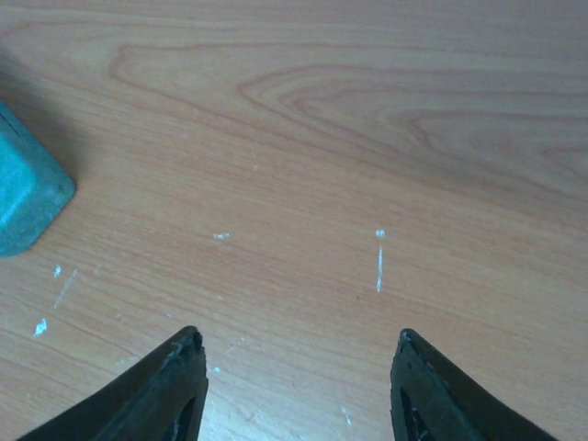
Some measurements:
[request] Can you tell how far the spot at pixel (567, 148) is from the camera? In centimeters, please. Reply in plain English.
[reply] Looking through the camera, the spot at pixel (567, 148) is about 17.9 centimetres away.
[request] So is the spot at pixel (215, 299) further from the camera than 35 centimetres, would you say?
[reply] No.
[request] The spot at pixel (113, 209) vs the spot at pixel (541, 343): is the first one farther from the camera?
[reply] Yes.
